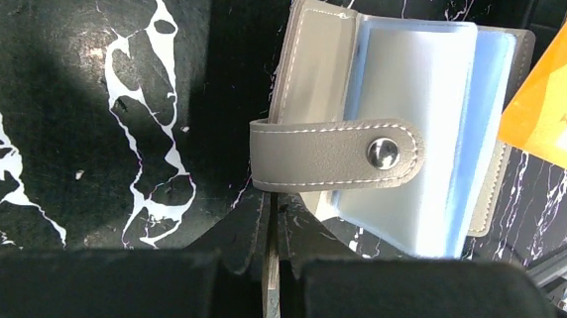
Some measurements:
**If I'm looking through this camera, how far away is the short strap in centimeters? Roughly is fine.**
approx. 12 cm

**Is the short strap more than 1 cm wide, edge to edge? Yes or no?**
yes

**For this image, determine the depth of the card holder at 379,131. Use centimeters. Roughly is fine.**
approx. 11 cm

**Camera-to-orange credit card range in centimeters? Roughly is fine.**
approx. 17 cm

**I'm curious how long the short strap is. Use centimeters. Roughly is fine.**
approx. 5 cm

